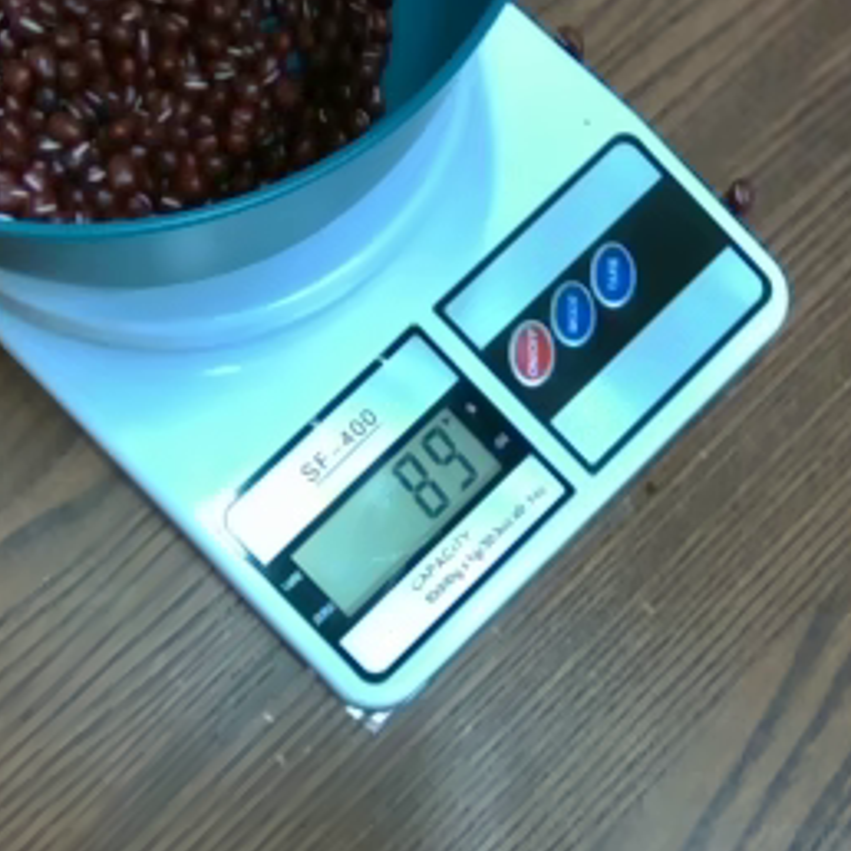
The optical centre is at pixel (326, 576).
<question>Report x, y, z in cm for the display, relative to the camera, with axes x right, y down, z forward.</question>
<answer>2.3, -2.1, 25.4</answer>
